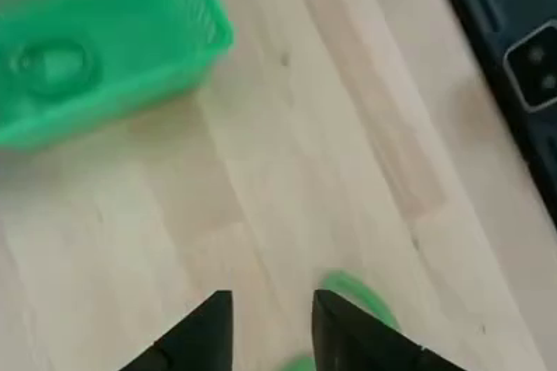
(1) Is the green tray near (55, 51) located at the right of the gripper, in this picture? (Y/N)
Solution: N
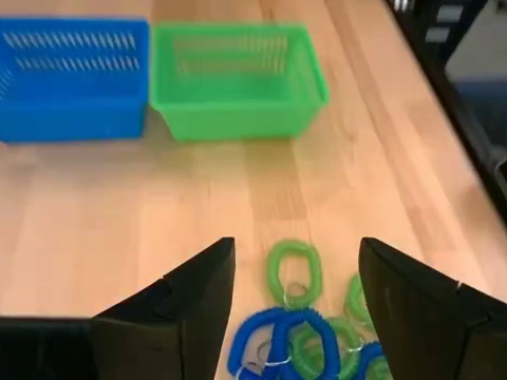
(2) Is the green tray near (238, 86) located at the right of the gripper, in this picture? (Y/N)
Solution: N
